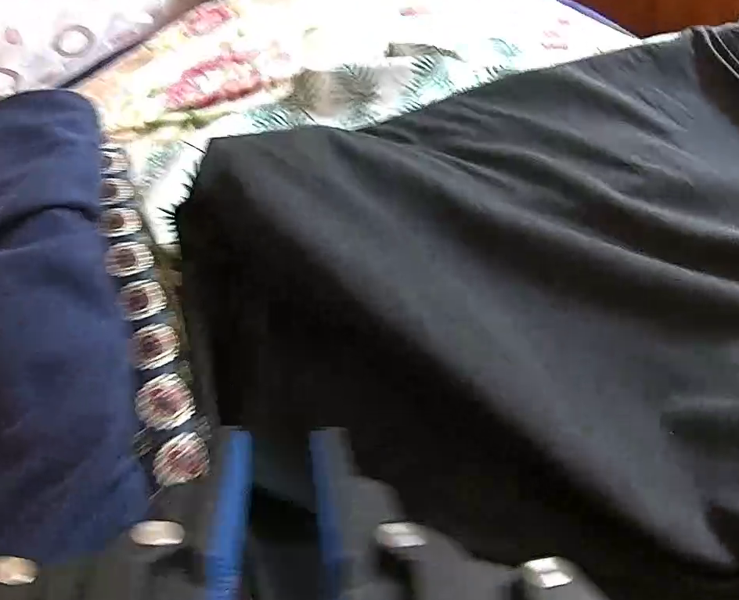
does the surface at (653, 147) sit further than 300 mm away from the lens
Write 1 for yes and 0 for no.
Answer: 0
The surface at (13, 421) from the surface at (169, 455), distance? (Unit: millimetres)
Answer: 46 mm
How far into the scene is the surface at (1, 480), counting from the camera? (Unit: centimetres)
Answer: 10 cm
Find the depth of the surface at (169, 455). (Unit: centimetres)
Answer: 12 cm
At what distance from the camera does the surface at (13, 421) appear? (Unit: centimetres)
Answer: 10 cm
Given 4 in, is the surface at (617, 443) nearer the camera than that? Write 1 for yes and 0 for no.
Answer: 0
